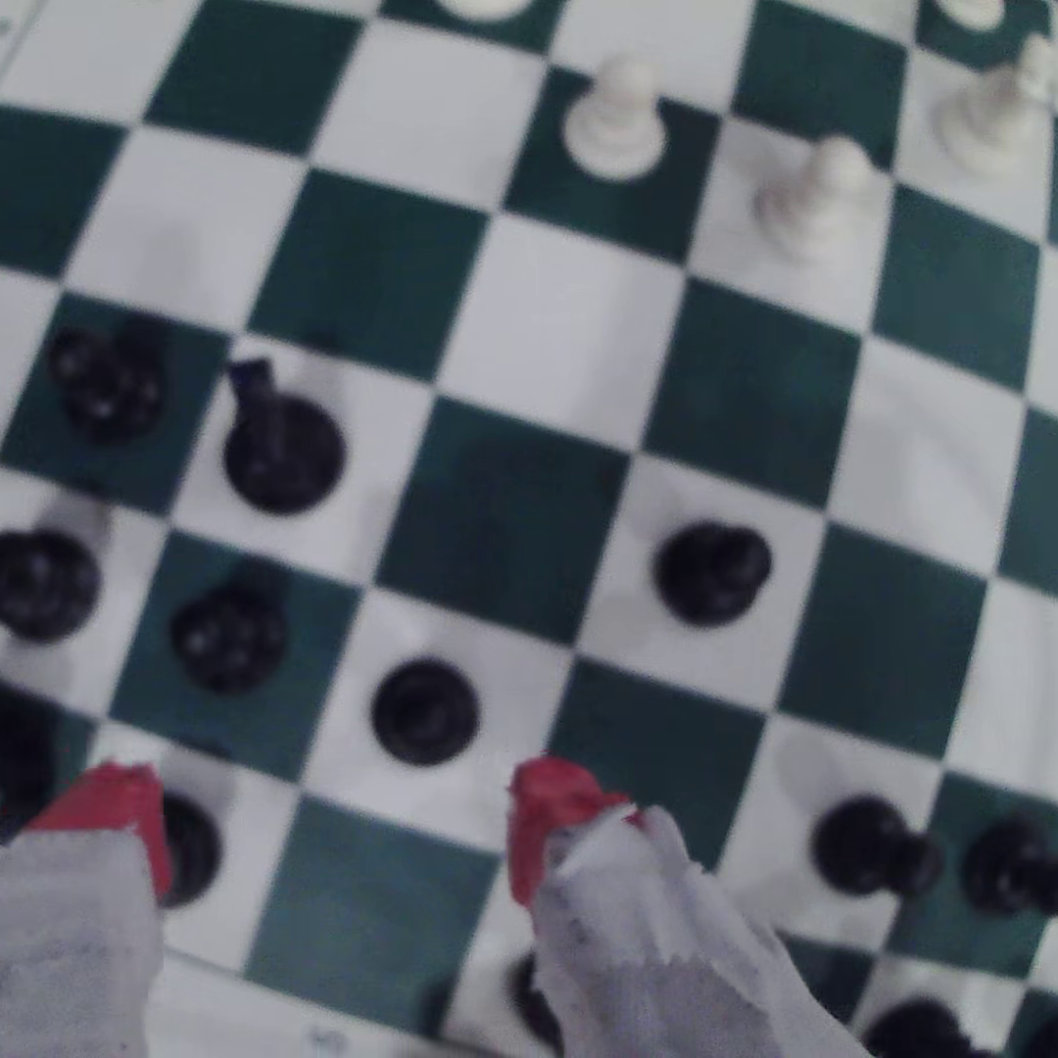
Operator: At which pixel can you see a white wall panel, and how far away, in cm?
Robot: I can't tell, because I don't see any white wall panel.
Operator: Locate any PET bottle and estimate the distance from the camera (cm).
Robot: I'd need a view that shows the PET bottle, and this one doesn't.
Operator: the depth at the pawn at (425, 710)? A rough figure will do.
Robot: It's 18 cm away.
